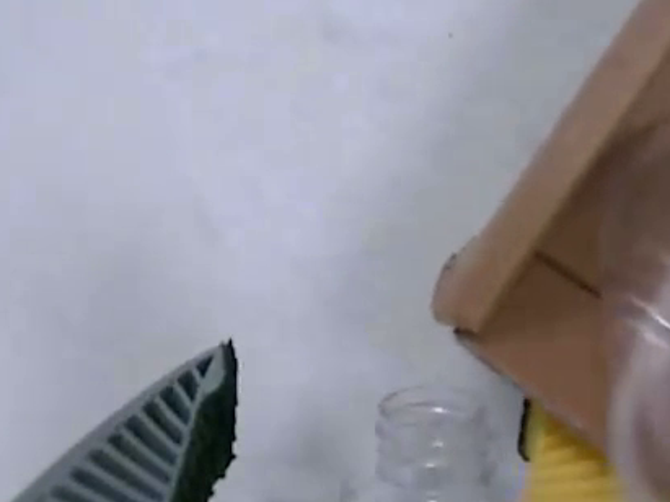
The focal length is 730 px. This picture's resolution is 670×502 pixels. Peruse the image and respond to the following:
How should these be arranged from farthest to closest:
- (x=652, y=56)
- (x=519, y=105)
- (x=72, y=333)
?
(x=72, y=333) → (x=519, y=105) → (x=652, y=56)

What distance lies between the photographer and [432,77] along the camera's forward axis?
0.14m

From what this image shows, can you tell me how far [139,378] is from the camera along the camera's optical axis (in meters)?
0.17

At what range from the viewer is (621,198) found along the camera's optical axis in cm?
12.4

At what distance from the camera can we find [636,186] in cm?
12.4

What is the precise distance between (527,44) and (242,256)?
0.07m

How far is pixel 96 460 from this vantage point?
9.8 cm

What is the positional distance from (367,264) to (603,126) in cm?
7.2

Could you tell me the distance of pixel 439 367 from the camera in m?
0.14

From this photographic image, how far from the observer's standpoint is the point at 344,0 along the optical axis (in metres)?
0.14

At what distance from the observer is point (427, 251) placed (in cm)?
14.2

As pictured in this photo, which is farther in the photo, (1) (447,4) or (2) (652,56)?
(1) (447,4)

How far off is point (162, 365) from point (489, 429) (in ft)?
0.24

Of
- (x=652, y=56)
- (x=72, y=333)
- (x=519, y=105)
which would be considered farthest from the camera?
(x=72, y=333)

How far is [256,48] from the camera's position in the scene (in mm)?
146

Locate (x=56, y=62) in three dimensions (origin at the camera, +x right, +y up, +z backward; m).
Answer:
(-0.061, 0.042, -0.160)

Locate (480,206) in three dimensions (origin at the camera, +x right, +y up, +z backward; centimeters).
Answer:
(2.7, 0.8, -13.8)

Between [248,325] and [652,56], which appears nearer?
[652,56]

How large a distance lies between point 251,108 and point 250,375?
57 mm

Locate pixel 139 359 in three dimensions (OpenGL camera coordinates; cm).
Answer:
(-4.4, -2.5, -16.5)

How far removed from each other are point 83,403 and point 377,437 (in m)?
0.07

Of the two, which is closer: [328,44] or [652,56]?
[652,56]

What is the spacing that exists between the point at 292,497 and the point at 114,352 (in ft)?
0.17
